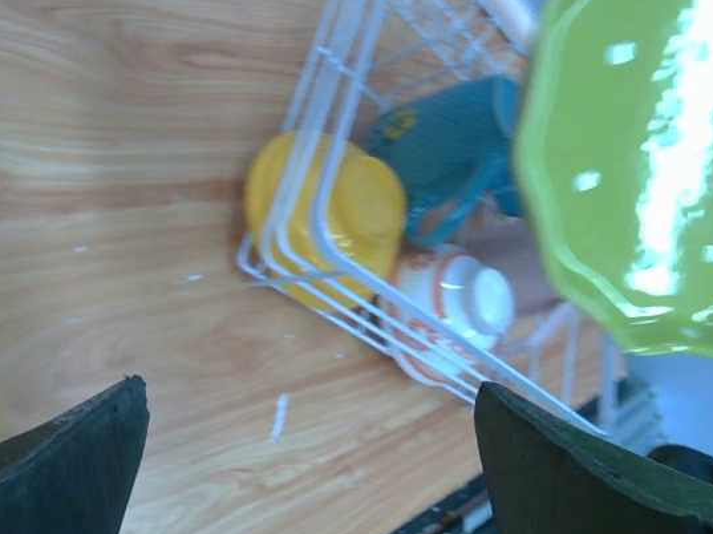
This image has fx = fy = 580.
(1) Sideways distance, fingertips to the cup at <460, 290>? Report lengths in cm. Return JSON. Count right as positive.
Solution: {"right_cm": 10.2}
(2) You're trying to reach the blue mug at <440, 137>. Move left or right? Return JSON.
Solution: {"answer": "right"}
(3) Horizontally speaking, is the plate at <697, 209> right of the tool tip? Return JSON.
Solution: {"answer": true}
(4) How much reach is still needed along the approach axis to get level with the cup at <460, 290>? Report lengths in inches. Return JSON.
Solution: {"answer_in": 7.5}
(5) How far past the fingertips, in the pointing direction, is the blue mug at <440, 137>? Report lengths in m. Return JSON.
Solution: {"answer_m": 0.263}
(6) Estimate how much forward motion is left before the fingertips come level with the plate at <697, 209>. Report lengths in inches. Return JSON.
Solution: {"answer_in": 4.4}
